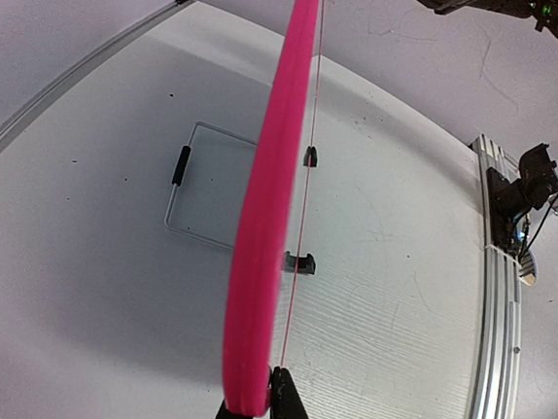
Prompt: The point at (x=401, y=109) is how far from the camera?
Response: 619 millimeters

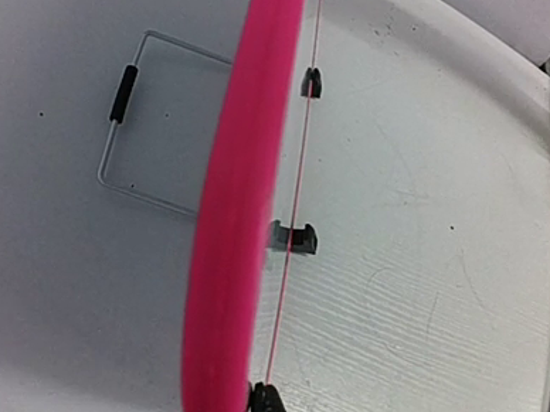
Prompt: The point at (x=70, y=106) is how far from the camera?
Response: 352 millimeters

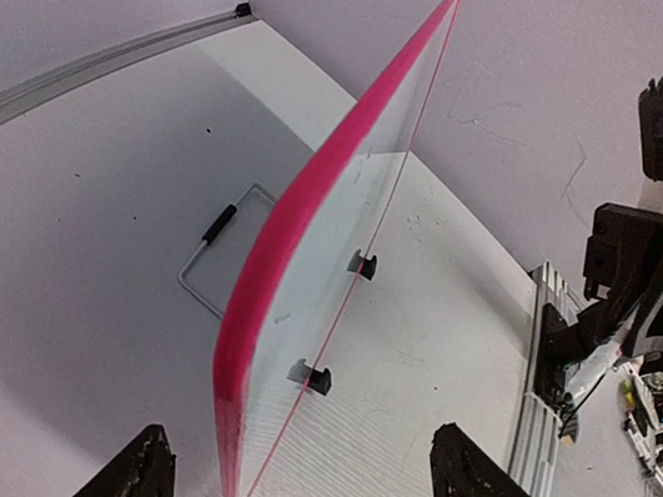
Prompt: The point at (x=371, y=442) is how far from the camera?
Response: 394 millimeters

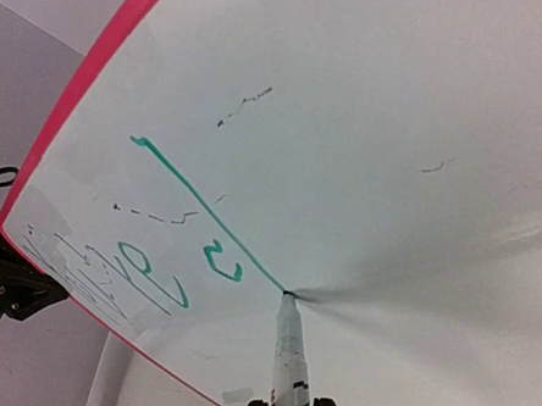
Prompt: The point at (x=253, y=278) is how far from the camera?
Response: 144 millimeters

